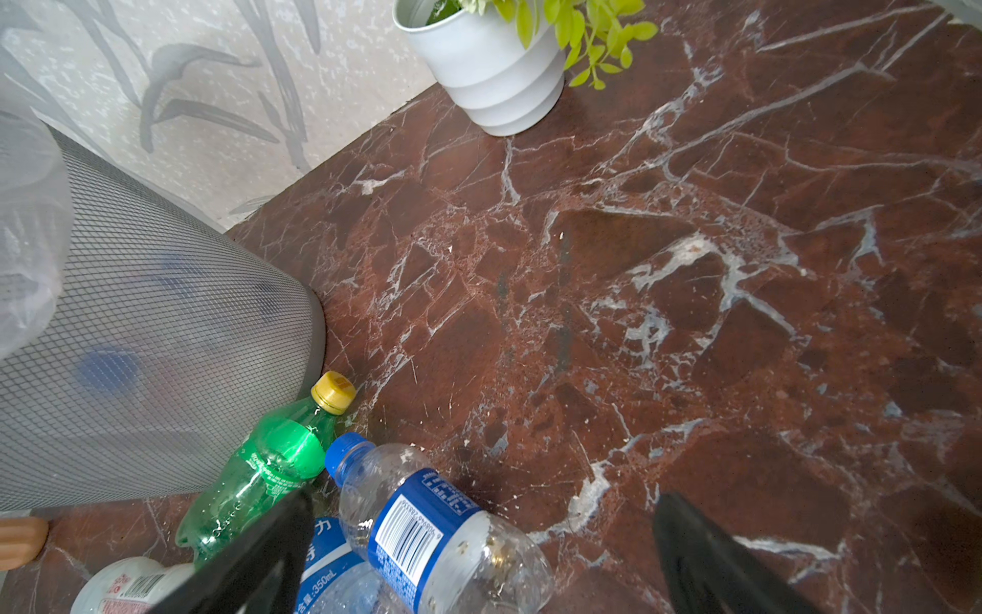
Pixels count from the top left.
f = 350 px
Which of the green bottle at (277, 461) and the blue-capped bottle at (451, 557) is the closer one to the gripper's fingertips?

The blue-capped bottle

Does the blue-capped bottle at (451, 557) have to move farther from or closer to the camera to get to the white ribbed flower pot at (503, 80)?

Farther

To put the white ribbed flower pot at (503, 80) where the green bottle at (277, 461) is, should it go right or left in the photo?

Left

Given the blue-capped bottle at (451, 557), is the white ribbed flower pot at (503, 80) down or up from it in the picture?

Up

